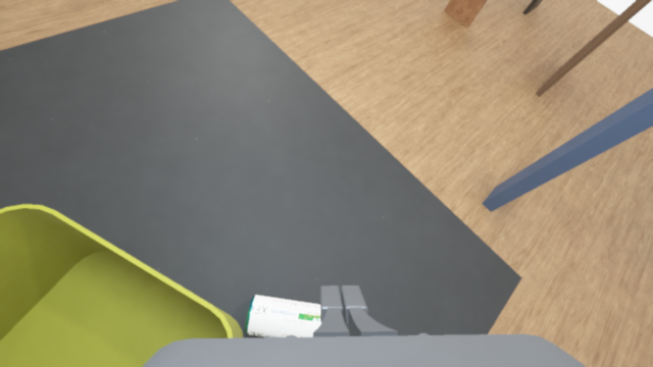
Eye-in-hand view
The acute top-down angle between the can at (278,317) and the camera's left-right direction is 7°.
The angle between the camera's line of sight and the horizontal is 61°.
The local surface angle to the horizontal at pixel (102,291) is 0°.
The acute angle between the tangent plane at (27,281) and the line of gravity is 0°.
